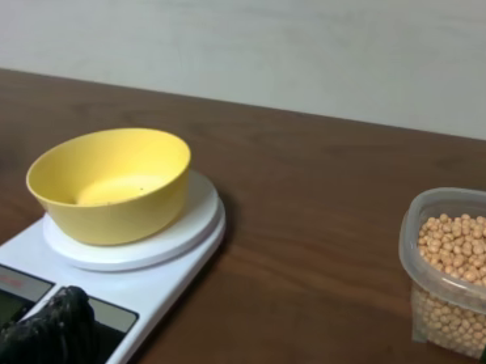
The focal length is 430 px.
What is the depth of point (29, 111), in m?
0.630
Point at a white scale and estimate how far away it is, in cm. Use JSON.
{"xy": [134, 276], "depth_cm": 30.7}
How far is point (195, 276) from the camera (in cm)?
34.4
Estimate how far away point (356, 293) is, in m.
0.331
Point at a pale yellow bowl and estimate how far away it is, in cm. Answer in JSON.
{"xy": [108, 181], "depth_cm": 36.8}
